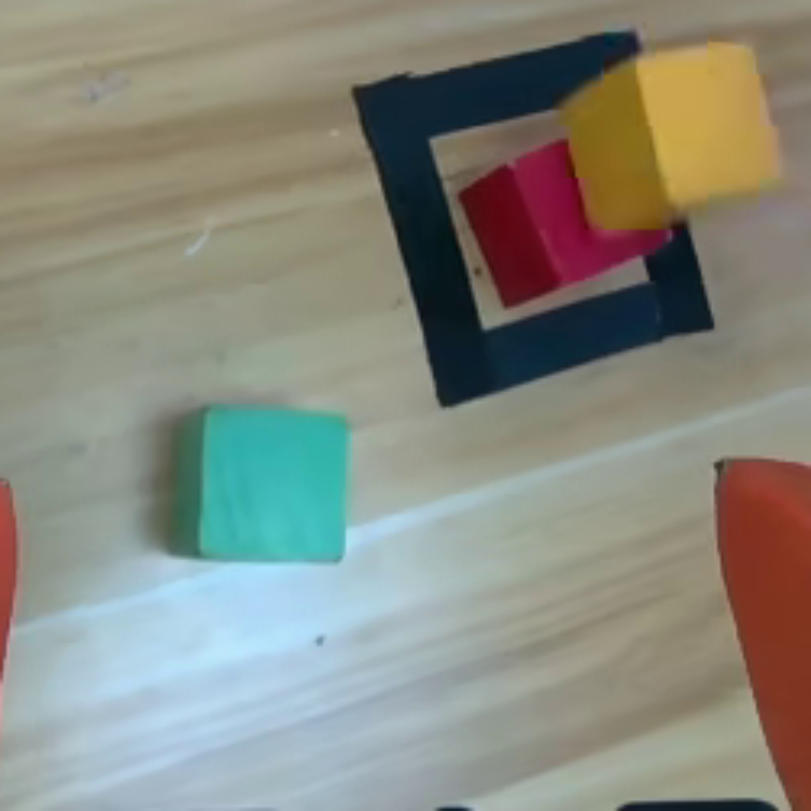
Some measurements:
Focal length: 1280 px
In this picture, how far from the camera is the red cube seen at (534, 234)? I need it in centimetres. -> 36.6 cm
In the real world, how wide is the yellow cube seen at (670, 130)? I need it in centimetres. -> 5.2 cm
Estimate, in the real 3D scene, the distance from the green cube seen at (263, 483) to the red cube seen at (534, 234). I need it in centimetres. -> 10.9 cm
